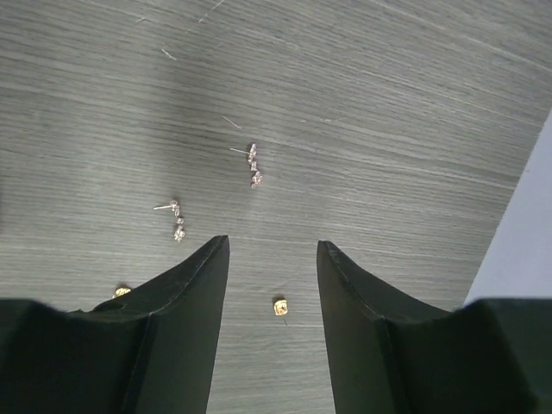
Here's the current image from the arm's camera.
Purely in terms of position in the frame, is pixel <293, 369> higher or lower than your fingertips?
Pixel <293, 369> is lower in the frame.
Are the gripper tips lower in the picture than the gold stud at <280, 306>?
No.
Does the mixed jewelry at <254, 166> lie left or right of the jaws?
I'd say left.
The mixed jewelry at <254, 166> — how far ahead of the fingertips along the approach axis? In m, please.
Something like 0.069 meters.
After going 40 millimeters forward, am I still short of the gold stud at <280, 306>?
no
